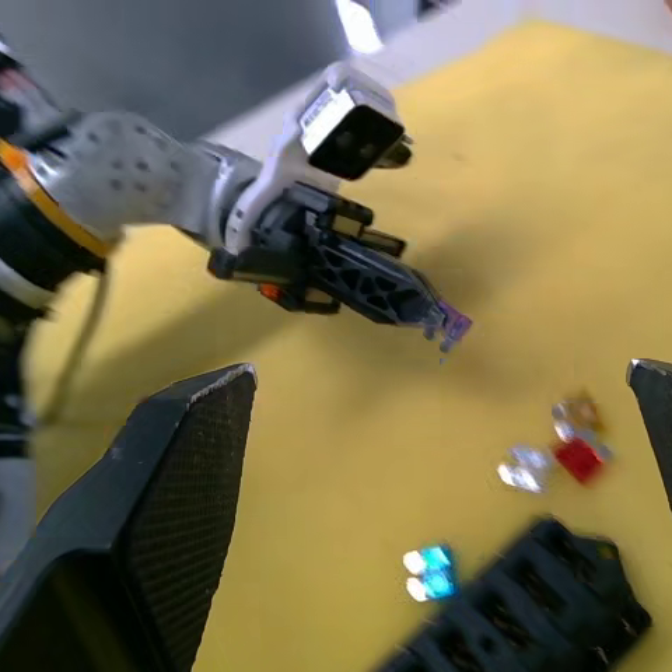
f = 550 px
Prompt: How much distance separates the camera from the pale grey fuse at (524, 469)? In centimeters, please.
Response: 24 centimeters

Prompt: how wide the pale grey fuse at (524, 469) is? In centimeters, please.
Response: 2 centimeters

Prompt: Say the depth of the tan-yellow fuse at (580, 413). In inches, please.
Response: 10 inches

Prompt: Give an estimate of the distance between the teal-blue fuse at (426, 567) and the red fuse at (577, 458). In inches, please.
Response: 3 inches

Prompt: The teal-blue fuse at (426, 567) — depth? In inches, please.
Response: 9 inches

